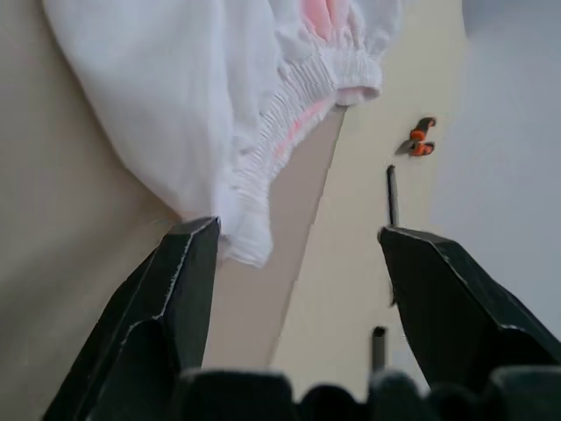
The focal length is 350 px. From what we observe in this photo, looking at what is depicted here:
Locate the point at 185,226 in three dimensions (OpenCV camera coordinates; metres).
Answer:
(-0.023, 0.004, 0.085)

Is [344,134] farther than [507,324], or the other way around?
[344,134]

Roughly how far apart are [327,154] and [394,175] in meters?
0.190

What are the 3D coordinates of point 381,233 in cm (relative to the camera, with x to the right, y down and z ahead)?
(3.0, 0.7, 10.1)

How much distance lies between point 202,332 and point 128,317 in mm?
22

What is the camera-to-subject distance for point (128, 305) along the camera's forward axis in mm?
60

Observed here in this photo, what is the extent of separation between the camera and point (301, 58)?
8.44 inches

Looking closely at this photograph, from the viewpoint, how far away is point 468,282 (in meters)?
0.064

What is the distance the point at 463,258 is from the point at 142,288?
0.205 ft

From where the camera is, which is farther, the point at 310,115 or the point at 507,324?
the point at 310,115

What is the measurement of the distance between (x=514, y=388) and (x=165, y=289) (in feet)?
0.187

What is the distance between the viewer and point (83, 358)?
55mm

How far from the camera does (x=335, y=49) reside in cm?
24.3

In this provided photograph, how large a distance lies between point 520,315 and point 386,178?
39.6 cm

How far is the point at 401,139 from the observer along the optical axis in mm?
475

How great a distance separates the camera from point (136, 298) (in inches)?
2.40

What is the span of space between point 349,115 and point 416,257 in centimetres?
26.3

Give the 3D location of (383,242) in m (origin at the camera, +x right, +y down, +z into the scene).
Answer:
(0.030, 0.010, 0.100)

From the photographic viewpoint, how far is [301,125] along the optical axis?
233 millimetres

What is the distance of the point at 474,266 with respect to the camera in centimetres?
6.8
